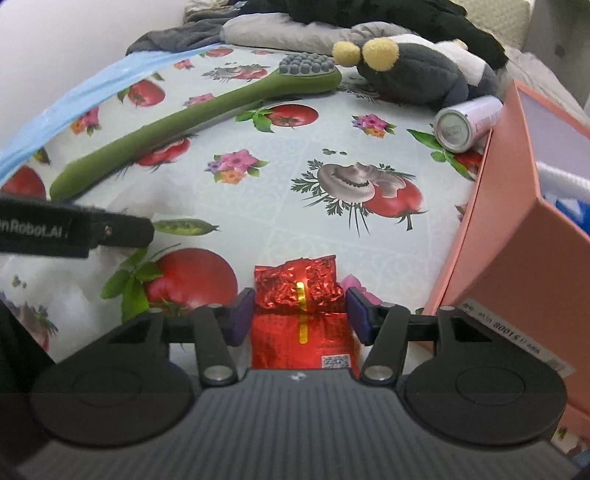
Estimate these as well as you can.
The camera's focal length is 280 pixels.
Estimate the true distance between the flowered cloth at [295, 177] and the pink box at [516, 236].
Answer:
About 207 mm.
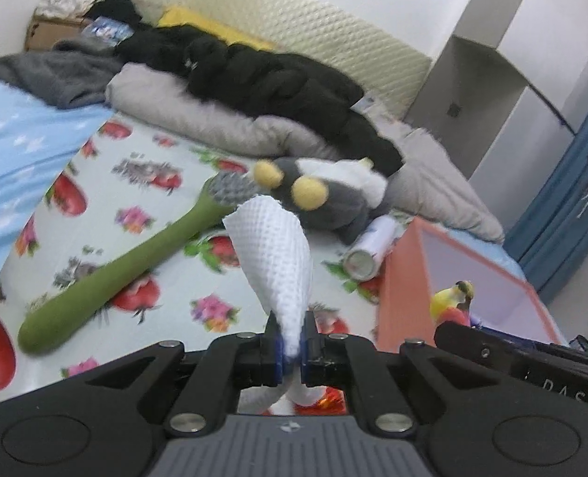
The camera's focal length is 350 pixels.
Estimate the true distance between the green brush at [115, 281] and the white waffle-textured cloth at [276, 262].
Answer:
About 272 mm.
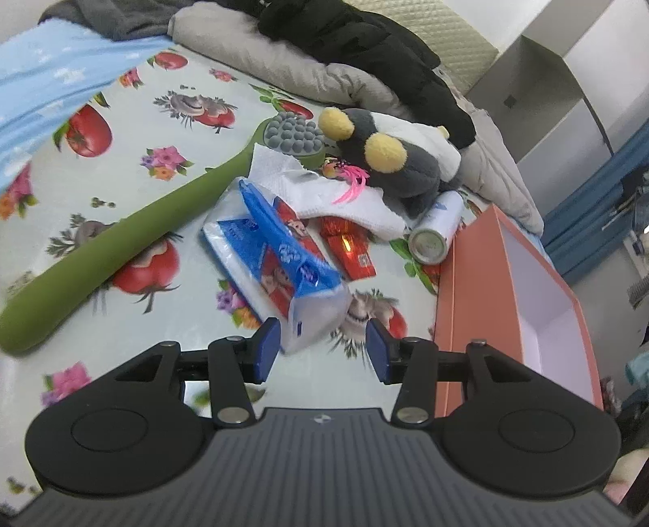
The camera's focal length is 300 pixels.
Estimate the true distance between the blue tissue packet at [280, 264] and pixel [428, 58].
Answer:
About 924 mm.
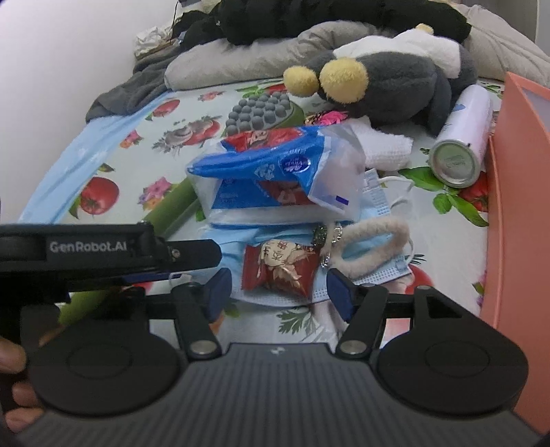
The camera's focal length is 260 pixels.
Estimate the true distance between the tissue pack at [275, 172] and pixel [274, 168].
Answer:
About 3 mm.
